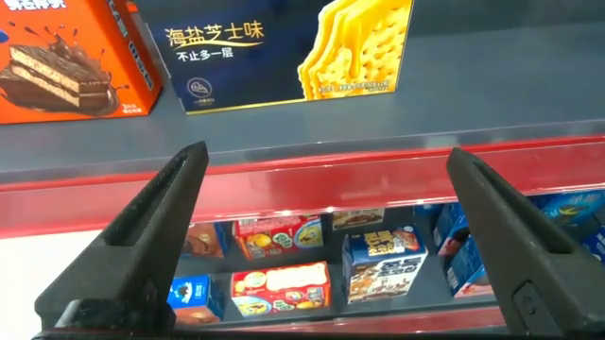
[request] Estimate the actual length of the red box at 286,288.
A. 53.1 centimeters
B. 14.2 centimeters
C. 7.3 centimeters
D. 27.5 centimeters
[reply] B. 14.2 centimeters
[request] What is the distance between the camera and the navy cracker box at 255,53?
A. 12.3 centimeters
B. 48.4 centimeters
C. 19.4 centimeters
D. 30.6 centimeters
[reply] C. 19.4 centimeters
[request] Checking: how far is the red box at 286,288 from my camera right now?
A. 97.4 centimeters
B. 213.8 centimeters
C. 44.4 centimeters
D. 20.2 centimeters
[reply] C. 44.4 centimeters
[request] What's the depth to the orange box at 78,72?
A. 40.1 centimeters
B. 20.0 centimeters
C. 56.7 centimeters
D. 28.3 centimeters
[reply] B. 20.0 centimeters
